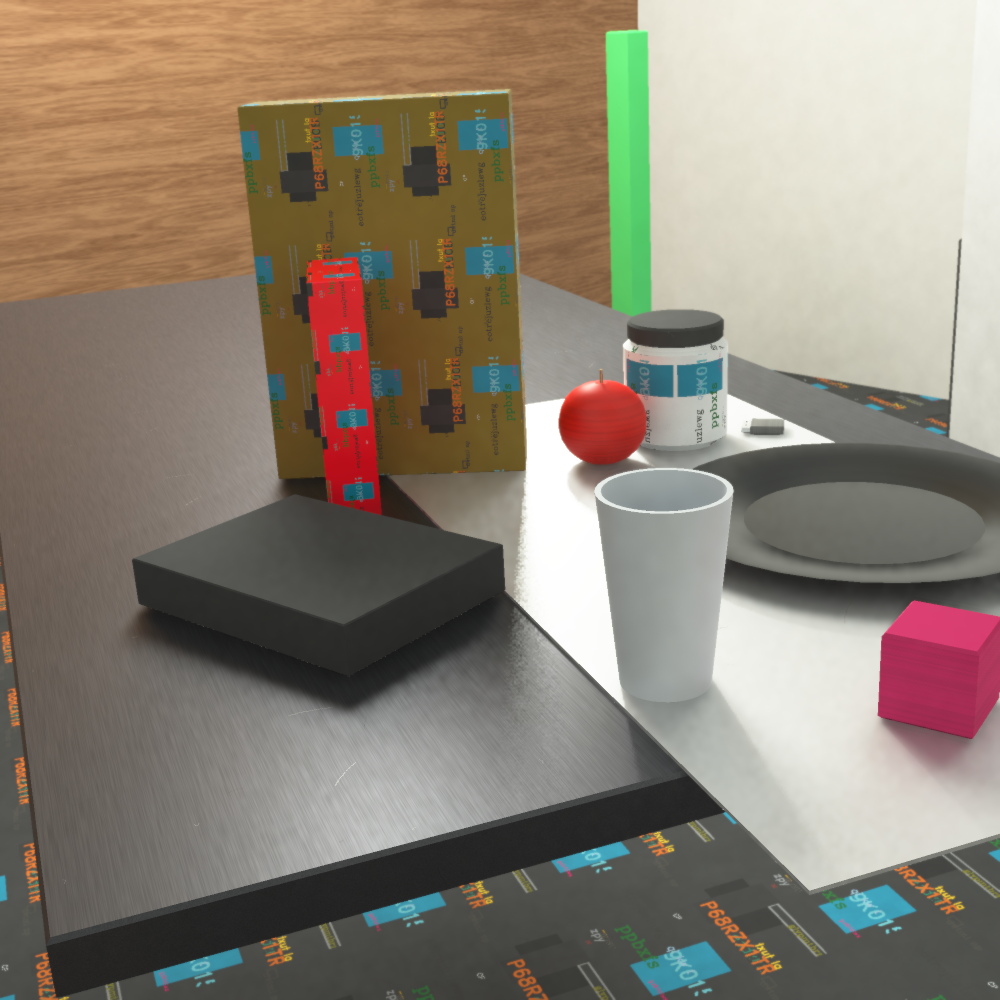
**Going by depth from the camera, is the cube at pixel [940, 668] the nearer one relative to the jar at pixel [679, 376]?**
Yes

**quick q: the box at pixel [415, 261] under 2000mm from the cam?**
Yes

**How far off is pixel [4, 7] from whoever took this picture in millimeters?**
3141mm

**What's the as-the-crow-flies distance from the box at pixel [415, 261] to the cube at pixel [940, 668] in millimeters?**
504mm

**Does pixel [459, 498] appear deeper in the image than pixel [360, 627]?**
Yes

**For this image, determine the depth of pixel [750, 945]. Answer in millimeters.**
1784mm

